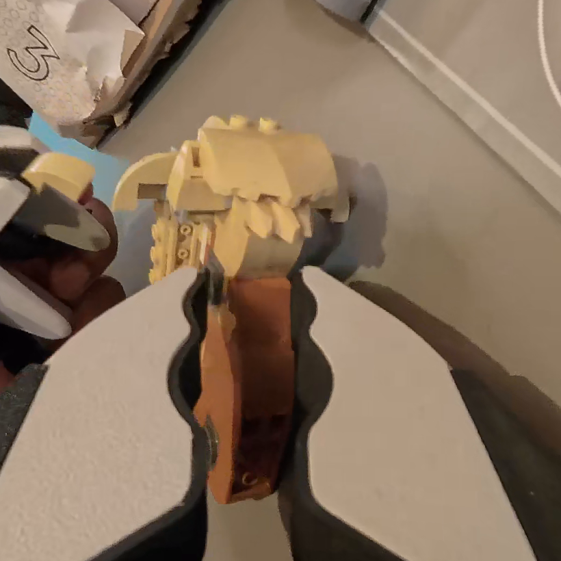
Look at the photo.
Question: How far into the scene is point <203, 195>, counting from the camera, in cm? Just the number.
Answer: 13.5

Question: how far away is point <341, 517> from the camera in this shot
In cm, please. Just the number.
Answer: 6.8

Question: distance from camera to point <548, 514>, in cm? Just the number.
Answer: 7.1

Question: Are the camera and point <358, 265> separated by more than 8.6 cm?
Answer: Yep.

